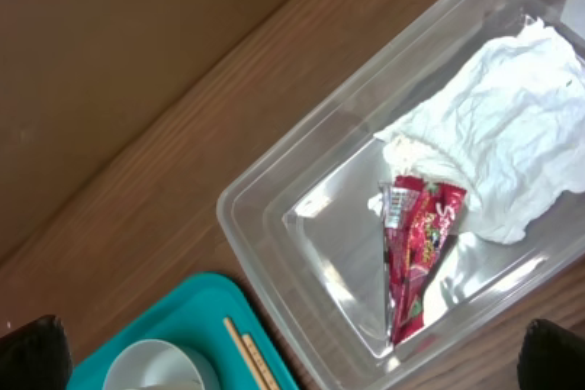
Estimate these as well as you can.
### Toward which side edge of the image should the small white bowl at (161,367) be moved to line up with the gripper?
Right

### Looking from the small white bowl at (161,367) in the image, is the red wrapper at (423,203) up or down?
Up

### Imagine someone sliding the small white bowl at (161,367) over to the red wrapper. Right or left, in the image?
Right

